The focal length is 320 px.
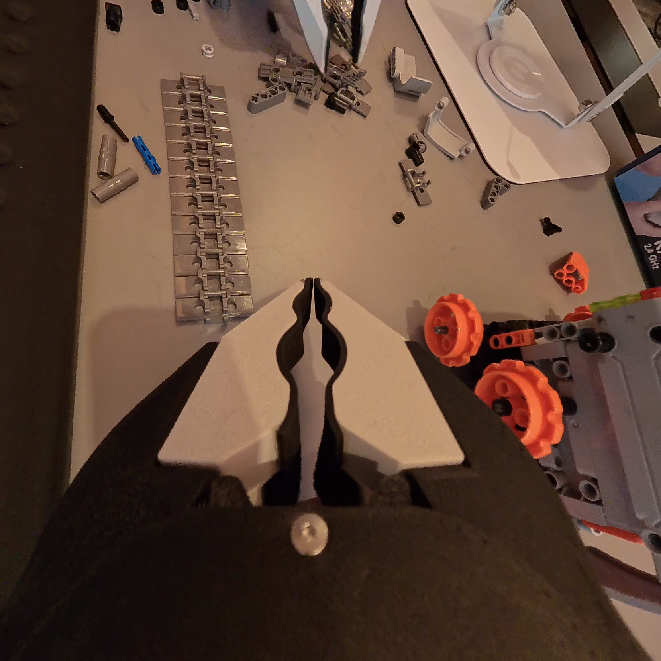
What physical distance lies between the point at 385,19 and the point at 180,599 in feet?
1.301

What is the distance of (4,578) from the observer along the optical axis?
0.340 ft

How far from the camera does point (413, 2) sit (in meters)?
0.290

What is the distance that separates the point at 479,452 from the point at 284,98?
0.796 ft

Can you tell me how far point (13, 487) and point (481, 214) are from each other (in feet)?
0.997

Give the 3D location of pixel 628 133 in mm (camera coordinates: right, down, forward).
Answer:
(332, -222, 367)

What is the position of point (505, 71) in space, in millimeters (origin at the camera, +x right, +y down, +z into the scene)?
(161, -241, 294)

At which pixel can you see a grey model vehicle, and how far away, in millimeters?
(626, 406), 118 millimeters

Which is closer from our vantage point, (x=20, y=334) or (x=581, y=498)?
(x=20, y=334)

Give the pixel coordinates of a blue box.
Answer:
(660,220)

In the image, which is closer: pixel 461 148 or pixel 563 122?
pixel 461 148

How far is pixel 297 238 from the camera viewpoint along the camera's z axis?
0.192m

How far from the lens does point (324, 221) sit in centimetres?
20.2

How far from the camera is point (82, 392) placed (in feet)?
0.450

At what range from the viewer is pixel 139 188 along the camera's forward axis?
167mm

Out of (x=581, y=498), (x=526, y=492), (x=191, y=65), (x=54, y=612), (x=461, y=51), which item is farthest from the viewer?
(x=461, y=51)

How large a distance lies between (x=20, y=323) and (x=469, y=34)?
1.401 feet

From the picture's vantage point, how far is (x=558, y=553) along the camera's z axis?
5.5 centimetres

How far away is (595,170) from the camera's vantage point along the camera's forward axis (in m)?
0.313

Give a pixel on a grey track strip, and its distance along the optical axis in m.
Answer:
[206, 199], 0.177 m
